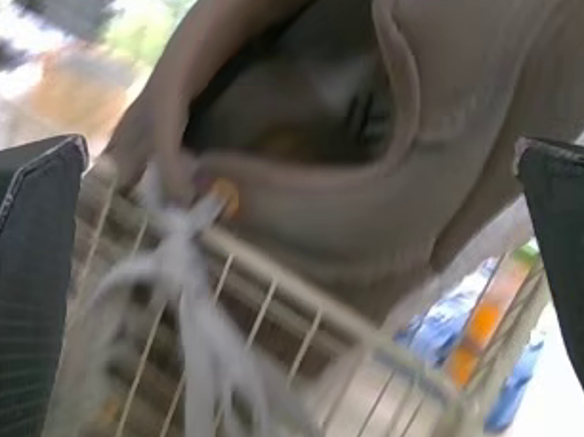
[request] Along the viewing direction, how far away is the spot at (42, 319)?
[reply] 0.080m
[request] Report the depth value at the spot at (558, 163).
[reply] 0.094m
[request] From the spot at (39, 176), how far is the spot at (39, 397)?
[reply] 0.024m
[request] How far does the spot at (39, 176) lie from the point of view of this shot?
[reply] 0.081m
[request] Q: distance between the spot at (12, 174) and the spot at (42, 319)?
[reply] 0.016m
[request] How far off is the spot at (71, 153) from whoever took this picture?
[reply] 0.095m
[request] I'm wondering how far the spot at (558, 163) is from the spot at (63, 187).
[reply] 0.061m
